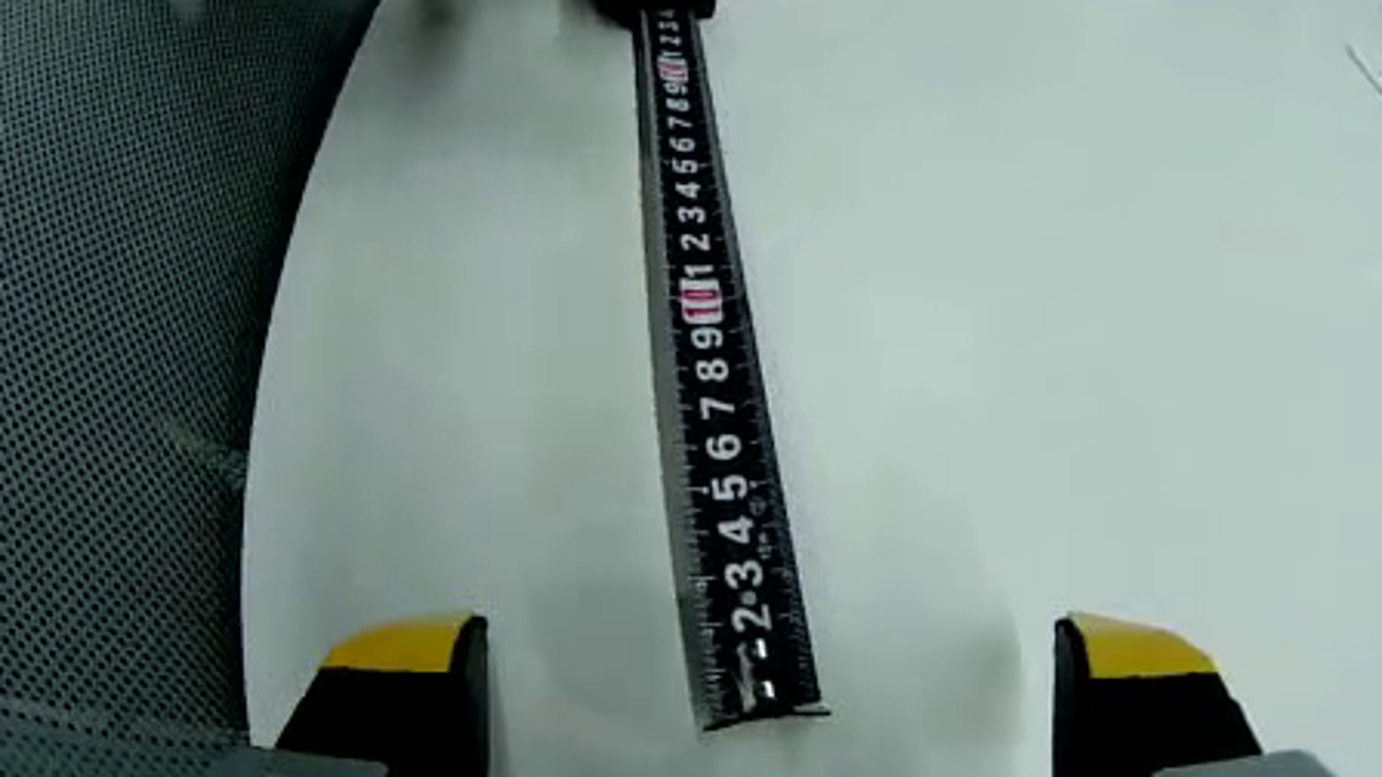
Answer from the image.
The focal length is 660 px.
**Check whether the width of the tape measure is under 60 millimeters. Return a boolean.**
true

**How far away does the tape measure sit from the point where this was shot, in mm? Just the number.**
128

